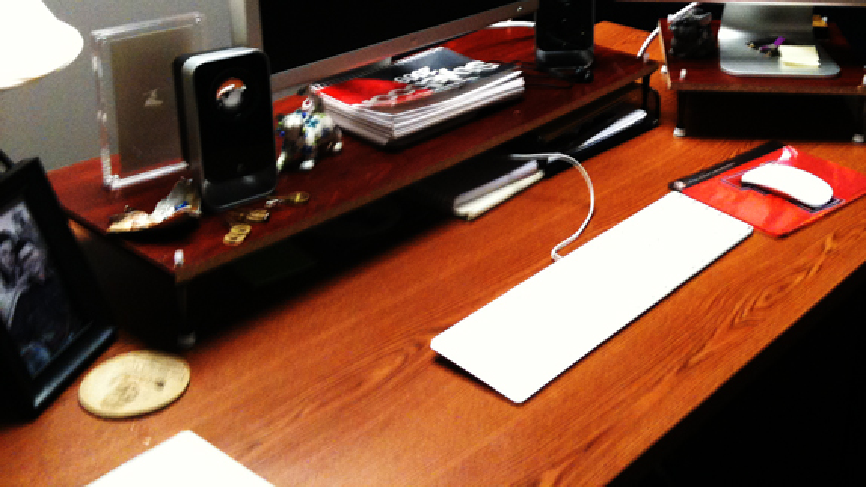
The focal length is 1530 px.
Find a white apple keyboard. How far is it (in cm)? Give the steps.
Location: (587, 296)
Edge pixels: (463, 368), (726, 214)
Span in the image = √((726 − 463)² + (368 − 214)²) = 305 px
True span ≈ 34.0 cm
Depth = focal length × true span / span in the image = 1530 × 34.0 / 305 = 170.6 cm
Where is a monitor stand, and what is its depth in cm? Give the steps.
Location: (764, 33)
Edge pixels: (718, 32), (838, 65)
Span in the image = √((838 − 718)² + (65 − 32)²) = 124 px
True span ≈ 17.7 cm
Depth = focal length × true span / span in the image = 1530 × 17.7 / 124 = 218.4 cm
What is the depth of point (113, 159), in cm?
174.4
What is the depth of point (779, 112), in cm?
217.9
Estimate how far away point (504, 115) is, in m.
1.949
